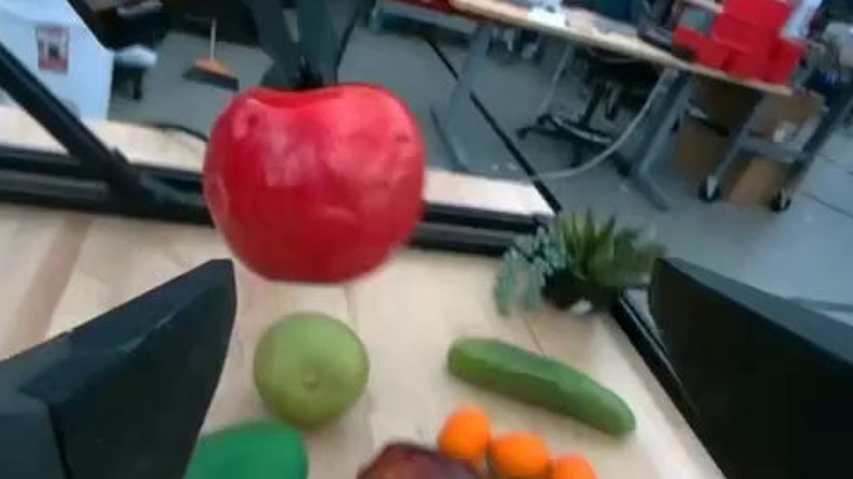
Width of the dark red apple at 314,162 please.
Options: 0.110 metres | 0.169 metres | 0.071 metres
0.071 metres

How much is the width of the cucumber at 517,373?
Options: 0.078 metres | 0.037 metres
0.037 metres

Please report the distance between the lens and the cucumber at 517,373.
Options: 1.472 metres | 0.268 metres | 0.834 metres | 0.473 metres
0.473 metres

